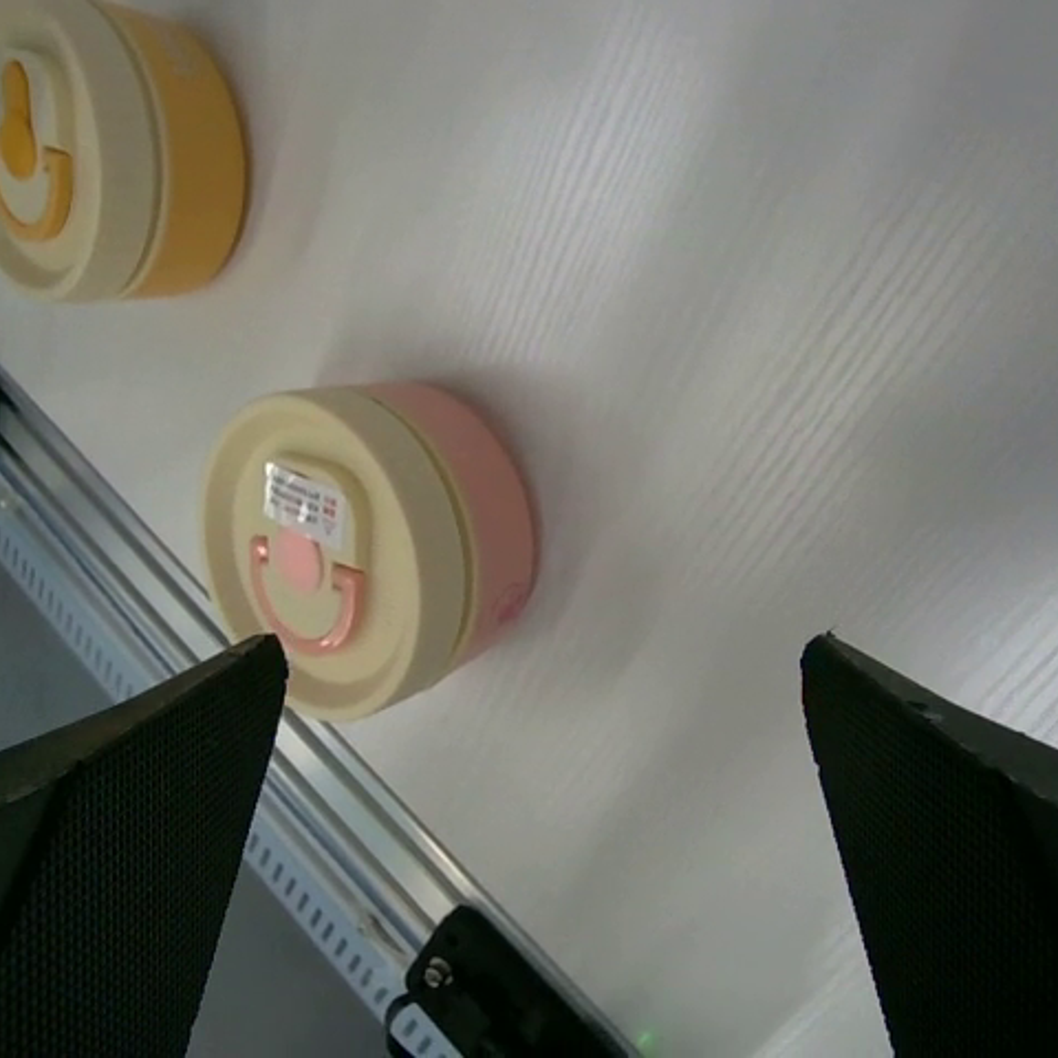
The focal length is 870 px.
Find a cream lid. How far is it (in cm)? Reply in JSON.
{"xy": [325, 512], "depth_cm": 28.5}
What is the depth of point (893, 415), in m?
0.242
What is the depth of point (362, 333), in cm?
34.5
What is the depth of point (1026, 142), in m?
0.209
